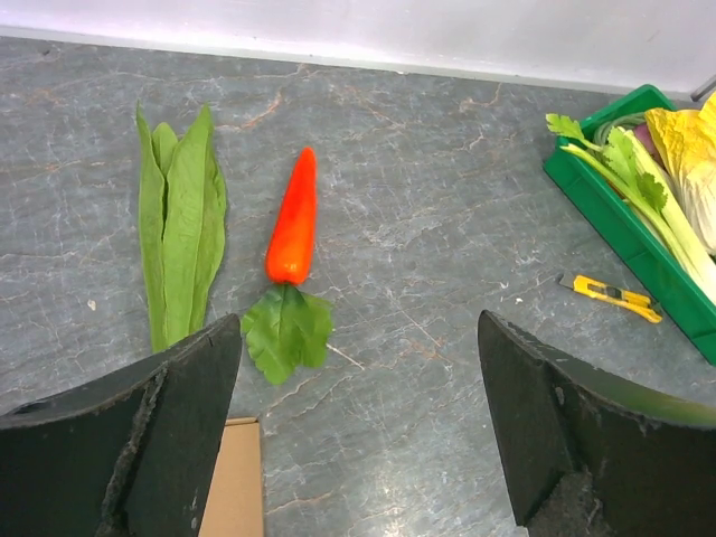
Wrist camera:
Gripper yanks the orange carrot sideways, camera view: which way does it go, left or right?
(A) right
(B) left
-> A
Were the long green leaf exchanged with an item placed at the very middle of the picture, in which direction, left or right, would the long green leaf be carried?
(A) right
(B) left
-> A
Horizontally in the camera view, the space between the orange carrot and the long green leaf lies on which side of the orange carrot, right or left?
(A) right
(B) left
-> B
